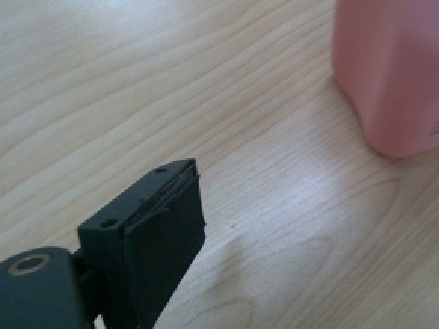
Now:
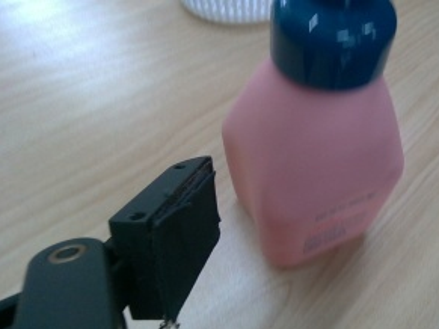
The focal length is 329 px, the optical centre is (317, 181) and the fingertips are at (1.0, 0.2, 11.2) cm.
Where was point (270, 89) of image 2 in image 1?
out of view
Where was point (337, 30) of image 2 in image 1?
out of view
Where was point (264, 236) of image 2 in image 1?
[383, 97]
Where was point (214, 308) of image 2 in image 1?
[305, 199]
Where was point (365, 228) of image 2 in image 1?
out of view
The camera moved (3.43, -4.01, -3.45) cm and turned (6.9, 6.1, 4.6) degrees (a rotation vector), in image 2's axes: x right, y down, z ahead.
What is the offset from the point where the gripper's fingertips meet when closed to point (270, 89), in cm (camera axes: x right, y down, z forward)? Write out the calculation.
In image 1: out of view, so can't triangulate
Depth ≈ 10.8 cm
Right of the camera = (x - centre x) × depth / focal length = (270 - 317) × 10.8 / 329 = -1.5 cm
Down from the camera = (y - centre y) × depth / focal length = (89 - 181) × 10.8 / 329 = -3.0 cm
Offset = (right, down, depth) - fingertips = (-1.5, -3.0, 10.8) - (1.0, 0.2, 11.2) = (-2.5, -3.2, -0.4) cm
Is that point where the fingertips would close? no
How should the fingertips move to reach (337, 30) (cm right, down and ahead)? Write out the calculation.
In image 1: out of view, so can't triangulate
Depth ≈ 8.7 cm
Right of the camera = (x - centre x) × depth / focal length = (337 - 317) × 8.7 / 329 = 0.5 cm
Down from the camera = (y - centre y) × depth / focal length = (30 - 181) × 8.7 / 329 = -4.0 cm
Offset = (right, down, depth) - fingertips = (0.5, -4.0, 8.7) - (1.0, 0.2, 11.2) = (-0.5, -4.2, -2.5) cm
Is that point where the fingertips would close? no
